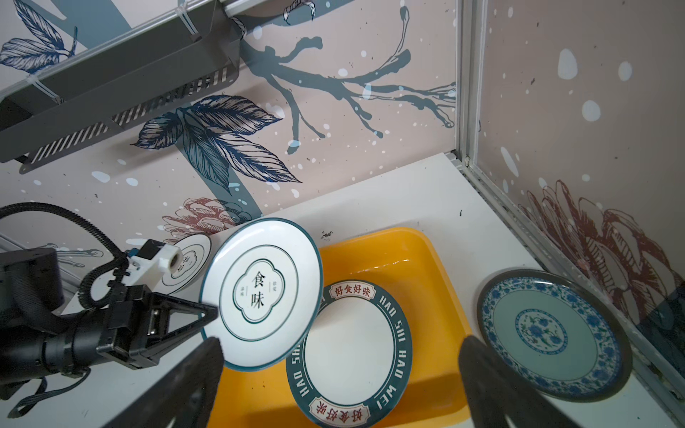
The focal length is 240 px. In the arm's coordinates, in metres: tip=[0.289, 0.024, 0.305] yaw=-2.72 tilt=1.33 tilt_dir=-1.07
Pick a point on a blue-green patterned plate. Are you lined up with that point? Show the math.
Blue-green patterned plate: pixel (552, 334)
Spot straight below the gripper: below the image
Error right in the image ≈ 0.193 m
Error up in the image ≈ 0.101 m
Image right, in the arm's axes = (cos(yaw), sin(yaw)) = (cos(-2.72), sin(-2.72)) = (-0.912, -0.409)
Image up, in the arm's axes = (-sin(yaw), cos(yaw)) = (0.409, -0.912)
Move = error right × image right + error up × image up = 0.193 × (-0.912, -0.409) + 0.101 × (0.409, -0.912) = (-0.135, -0.171) m
Goal = tip + move = (0.289, 0.024) + (-0.135, -0.171) = (0.154, -0.147) m
Distance to move = √((-0.135)² + (-0.171)²) = 0.218 m
Lined up (within 0.02 m)? 0.218 ≥ 0.02, so no
